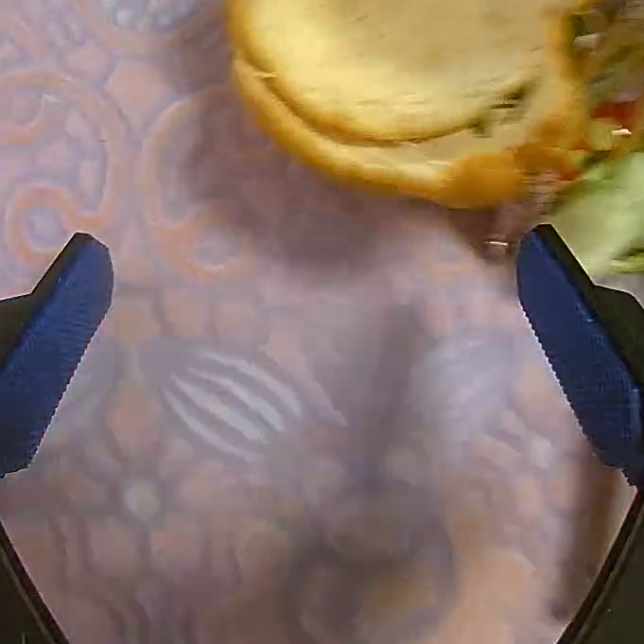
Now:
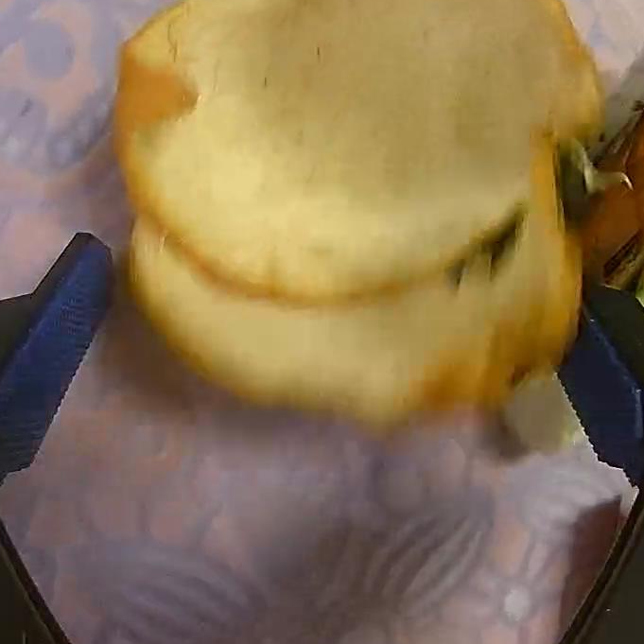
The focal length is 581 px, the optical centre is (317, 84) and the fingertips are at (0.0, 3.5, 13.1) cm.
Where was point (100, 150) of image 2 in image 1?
[198, 19]
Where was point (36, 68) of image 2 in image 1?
out of view
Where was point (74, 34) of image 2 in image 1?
out of view
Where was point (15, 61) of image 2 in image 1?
out of view
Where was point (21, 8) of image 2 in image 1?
out of view
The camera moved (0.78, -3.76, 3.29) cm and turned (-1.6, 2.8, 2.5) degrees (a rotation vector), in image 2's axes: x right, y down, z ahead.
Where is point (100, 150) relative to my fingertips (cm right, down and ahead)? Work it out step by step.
Same point in image 1: (198, 19)
Lens distortion: small
Corrected for the turn = (198, 19) rotated by (1.6, -2.8, -2.5) degrees = (165, 8)
Disparity in y = 8 - 150 = -142 px
Pixels from centre = 8 - 84 = -76 px
Depth = (focal length * move down - pixels from centre * move ahead) / disparity = (581 * (-3.76) - (-76) * 3.29) / (-142) = (-2184.56 - (-250.04)) / (-142) = -1934.52 / (-142) = 13.6 cm
Right of the camera ≈ -5.4 cm
Down from the camera ≈ 1.6 cm
Offset = (right, down, depth) - fingertips = (-5.4, 1.6, 13.6) - (0.0, 3.5, 13.1) = (-5.4, -1.9, 0.5) cm
Between the fingers? no
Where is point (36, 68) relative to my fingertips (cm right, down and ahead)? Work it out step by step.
Same point in image 1: out of view, so can't triangulate
Estimated depth ≈ 14.3 cm
Right of the camera ≈ -7.5 cm
Down from the camera ≈ -0.4 cm
Offset = (right, down, depth) - fingertips = (-7.5, -0.4, 14.3) - (0.0, 3.5, 13.1) = (-7.5, -3.9, 1.2) cm
Between the fingers? no
